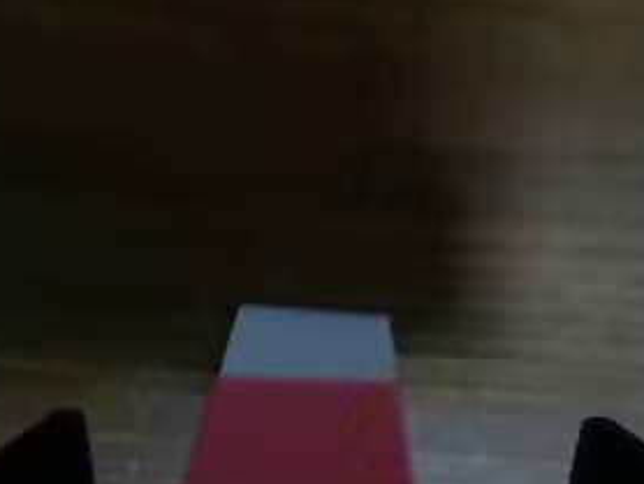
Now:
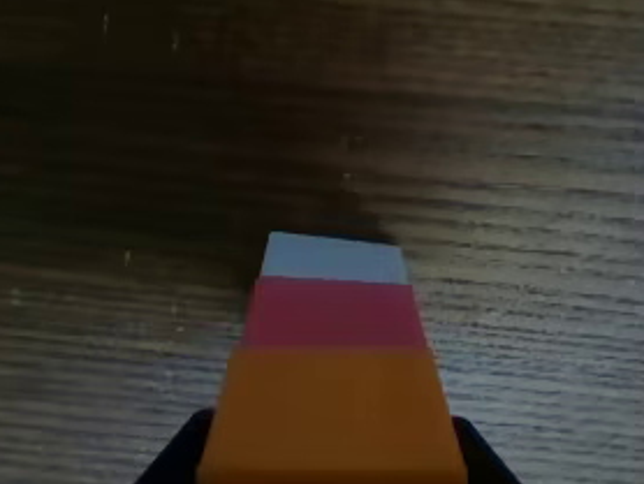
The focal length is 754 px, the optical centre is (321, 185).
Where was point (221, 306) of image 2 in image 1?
[188, 390]
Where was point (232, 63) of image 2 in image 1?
[187, 118]
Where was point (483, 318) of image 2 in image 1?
[489, 394]
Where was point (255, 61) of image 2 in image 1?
[214, 115]
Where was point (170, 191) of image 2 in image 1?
[124, 264]
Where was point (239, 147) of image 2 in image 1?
[200, 212]
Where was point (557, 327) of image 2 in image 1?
[572, 402]
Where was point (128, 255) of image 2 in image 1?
[80, 337]
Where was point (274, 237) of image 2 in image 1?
[243, 311]
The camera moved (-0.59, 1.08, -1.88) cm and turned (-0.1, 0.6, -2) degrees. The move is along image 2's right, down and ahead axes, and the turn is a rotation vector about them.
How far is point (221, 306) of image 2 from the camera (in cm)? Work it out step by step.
Match in image 1: (188, 390)
Lens distortion: small
Corrected for the turn = (188, 390) rotated by (0.1, -0.6, 2) degrees = (173, 384)
Disparity in y = 384 - 306 = 78 px
Pixels from centre = 384 - 185 = 199 px
Depth = (focal length * move down - pixels from centre * move ahead) / disparity = (754 * 1.08 - 199 * (-1.88)) / 78 = (814.32 - (-374.12)) / 78 = 1188.44 / 78 = 15.2 cm
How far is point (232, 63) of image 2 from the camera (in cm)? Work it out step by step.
Match in image 1: (187, 118)
Lens distortion: small
Corrected for the turn = (187, 118) rotated by (0.1, -0.6, 2) degrees = (181, 112)
Disparity in x = 181 - 232 = -51 px
Pixels from centre = 181 - 321 = -140 px
Depth = (focal length * move right - pixels from centre * move ahead) / disparity = (754 * (-0.59) - (-140) * (-1.88)) / (-51) = (-444.86 - 263.2) / (-51) = -708.06 / (-51) = 13.9 cm
